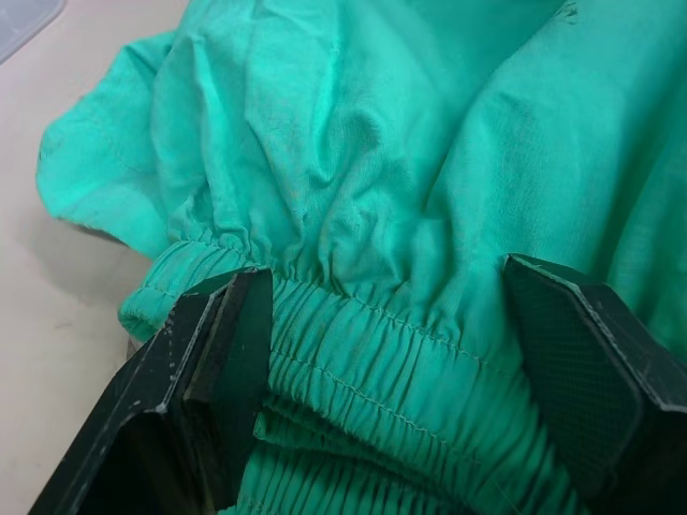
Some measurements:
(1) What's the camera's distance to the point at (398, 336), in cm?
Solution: The depth is 8.9 centimetres.
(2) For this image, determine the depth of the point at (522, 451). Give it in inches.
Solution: Depth: 3.0 inches.
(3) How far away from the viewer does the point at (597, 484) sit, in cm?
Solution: About 6.5 centimetres from the camera.
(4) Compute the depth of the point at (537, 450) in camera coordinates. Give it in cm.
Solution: 7.6 centimetres, roughly.
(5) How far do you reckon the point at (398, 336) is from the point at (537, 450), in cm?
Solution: About 3.3 centimetres apart.
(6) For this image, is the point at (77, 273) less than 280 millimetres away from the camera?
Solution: Yes.
